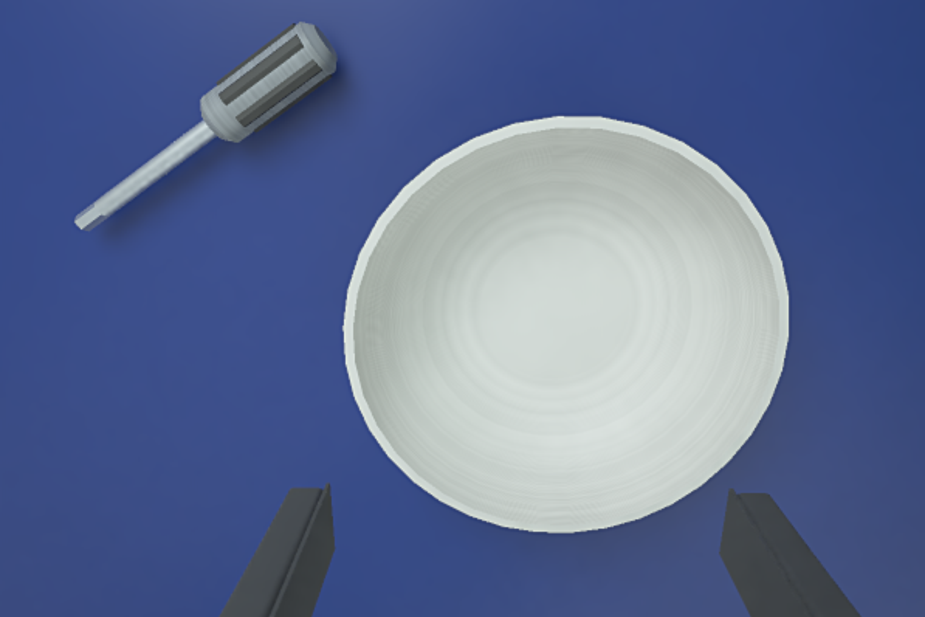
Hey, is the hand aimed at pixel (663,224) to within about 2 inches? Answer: nope
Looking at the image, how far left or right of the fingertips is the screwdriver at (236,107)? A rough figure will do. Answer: left by 3 inches
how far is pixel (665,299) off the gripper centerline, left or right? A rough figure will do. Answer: right by 2 inches
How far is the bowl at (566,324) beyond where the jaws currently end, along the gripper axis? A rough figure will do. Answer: 5 inches
